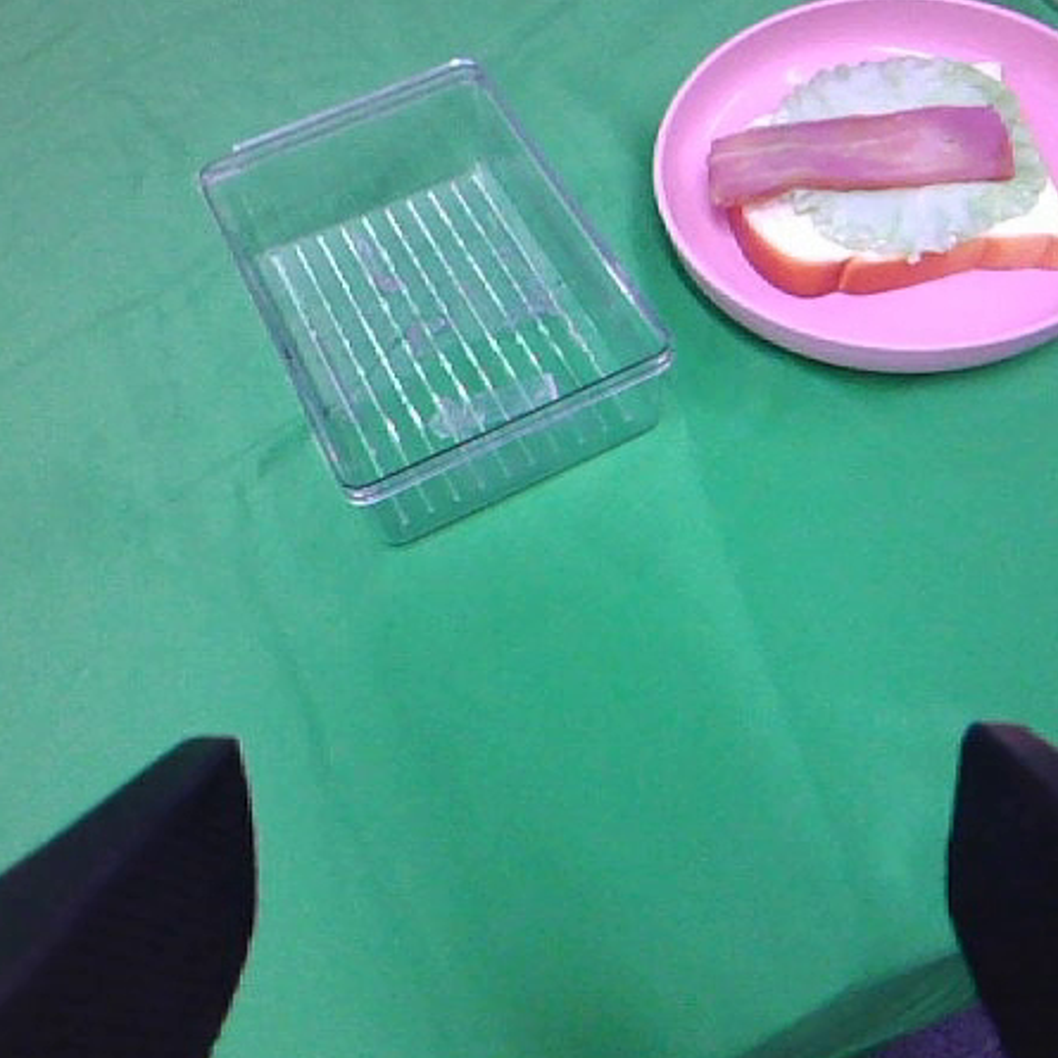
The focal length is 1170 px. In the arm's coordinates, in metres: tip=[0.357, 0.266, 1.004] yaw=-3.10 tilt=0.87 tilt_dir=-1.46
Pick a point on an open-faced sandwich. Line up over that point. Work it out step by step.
Open-faced sandwich: at (895, 174)
Going straight down, the gripper lands at: (647, 1042)
Gap right in the image ~ 0.109 m
Gap up in the image ~ 0.331 m
Image right, in the arm's axes = (cos(yaw), sin(yaw)) = (cos(-3.10), sin(-3.10)) = (-0.999, -0.042)
Image up, in the arm's axes = (-sin(yaw), cos(yaw)) = (0.042, -0.999)
Move = gap right * image right + gap up * image up = 0.109 * (-0.999, -0.042) + 0.331 * (0.042, -0.999) = (-0.095, -0.335) m
Goal = tip + move = (0.357, 0.266) + (-0.095, -0.335) = (0.262, -0.069) m
Length of the move = sqrt((-0.095)**2 + (-0.335)**2) = 0.348 m
Lined up before the move (within 0.02 m)? 0.348 >= 0.02, so no
